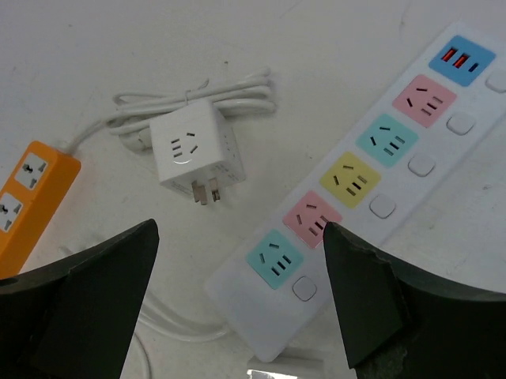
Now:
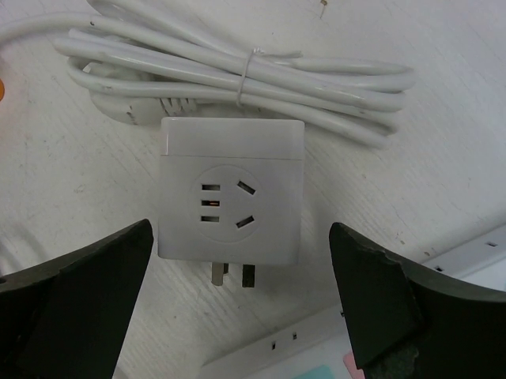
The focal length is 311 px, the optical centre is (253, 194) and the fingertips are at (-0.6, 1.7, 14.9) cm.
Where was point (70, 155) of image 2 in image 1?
[117, 184]
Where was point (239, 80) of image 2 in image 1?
[184, 102]
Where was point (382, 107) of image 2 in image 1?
[251, 83]
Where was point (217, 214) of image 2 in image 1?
[180, 151]
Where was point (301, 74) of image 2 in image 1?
[210, 87]
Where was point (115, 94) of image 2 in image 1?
[130, 132]
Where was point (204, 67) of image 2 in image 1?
[168, 103]
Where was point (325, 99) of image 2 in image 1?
[223, 92]
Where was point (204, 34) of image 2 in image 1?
[166, 92]
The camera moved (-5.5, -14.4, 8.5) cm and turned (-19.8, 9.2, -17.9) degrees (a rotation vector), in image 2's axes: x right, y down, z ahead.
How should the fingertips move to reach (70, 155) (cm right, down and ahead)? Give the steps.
In image 1: (117, 184)
Lens distortion: small
With the camera's turn undone = (117, 184) rotated by (19.8, -9.2, 17.9) degrees = (65, 5)
Shift in y = 5 − 155 = -150 px
Pixels from centre = 5 − 194 = -189 px
Depth = (focal length × move down − pixels from centre × move ahead) ÷ shift = (311 × (-14.4) − (-189) × 8.5) ÷ (-150) = (-4478.4 − (-1606.5)) ÷ (-150) = -2871.9 ÷ (-150) = 19.1 cm
Right of the camera ≈ -11.4 cm
Down from the camera ≈ -2.4 cm
Offset = (right, down, depth) − fingertips = (-11.4, -2.4, 19.1) − (-0.6, 1.7, 14.9) = (-10.8, -4.1, 4.2) cm
If I closed now, would that point be between the fingertips? no
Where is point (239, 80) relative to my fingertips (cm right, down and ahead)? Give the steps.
In image 1: (184, 102)
Lens distortion: small
With the camera's turn undone = (184, 102) rotated by (19.8, -9.2, 17.9) degrees = (169, -73)
Shift in y = -73 − 80 = -153 px
Pixels from centre = -73 − 194 = -267 px
Depth = (focal length × move down − pixels from centre × move ahead) ÷ shift = (311 × (-14.4) − (-267) × 8.5) ÷ (-153) = (-4478.4 − (-2269.5)) ÷ (-153) = -2208.9 ÷ (-153) = 14.4 cm
Right of the camera = (x − centre x) × depth ÷ focal length = (239 − 253) × 14.4 ÷ 311 = -0.6 cm
Down from the camera = (y − centre y) × depth ÷ focal length = (80 − 194) × 14.4 ÷ 311 = -5.3 cm
Offset = (right, down, depth) − fingertips = (-0.6, -5.3, 14.4) − (-0.6, 1.7, 14.9) = (0.0, -7.0, -0.5) cm
If I closed now, would that point be between the fingertips? no
